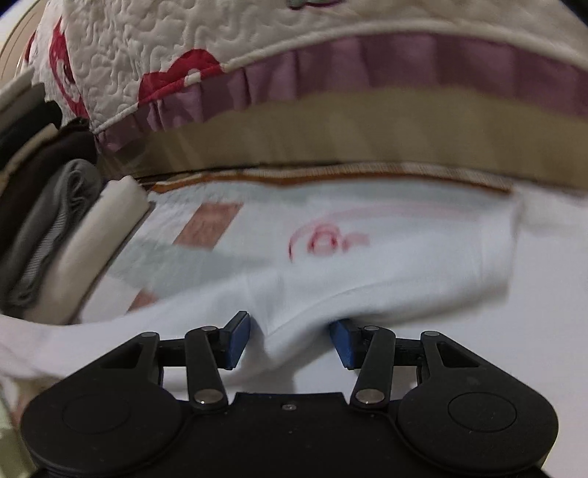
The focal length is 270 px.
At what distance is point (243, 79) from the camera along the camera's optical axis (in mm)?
230

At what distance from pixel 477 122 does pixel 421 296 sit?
0.160m

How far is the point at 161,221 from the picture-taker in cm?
33.6

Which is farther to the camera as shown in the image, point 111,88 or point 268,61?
point 111,88

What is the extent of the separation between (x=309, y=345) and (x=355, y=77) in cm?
20.6

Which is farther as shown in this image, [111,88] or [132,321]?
[111,88]

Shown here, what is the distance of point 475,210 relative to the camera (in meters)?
0.180

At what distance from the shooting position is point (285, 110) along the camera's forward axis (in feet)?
0.815

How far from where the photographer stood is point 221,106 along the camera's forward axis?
0.268 m

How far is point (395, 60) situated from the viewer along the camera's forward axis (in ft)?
0.519

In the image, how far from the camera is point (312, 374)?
5.37 inches

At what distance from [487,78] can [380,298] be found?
0.602ft

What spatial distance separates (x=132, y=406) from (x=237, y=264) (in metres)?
0.188

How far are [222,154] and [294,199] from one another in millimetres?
147

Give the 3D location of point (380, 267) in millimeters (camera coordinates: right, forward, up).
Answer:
(58, 164, -7)

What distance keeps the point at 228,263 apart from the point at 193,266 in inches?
1.65

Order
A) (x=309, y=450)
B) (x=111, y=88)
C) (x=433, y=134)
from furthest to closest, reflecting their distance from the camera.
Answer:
(x=111, y=88)
(x=433, y=134)
(x=309, y=450)

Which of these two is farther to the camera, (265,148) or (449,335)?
(265,148)

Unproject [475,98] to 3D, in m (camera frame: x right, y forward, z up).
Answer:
(0.147, 0.150, 0.124)

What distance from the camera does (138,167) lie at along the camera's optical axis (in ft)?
1.412

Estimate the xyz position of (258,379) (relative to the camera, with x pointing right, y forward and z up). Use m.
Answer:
(-0.016, 0.140, -0.068)

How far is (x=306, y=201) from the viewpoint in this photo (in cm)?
25.5

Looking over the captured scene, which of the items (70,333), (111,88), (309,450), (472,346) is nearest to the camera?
(309,450)
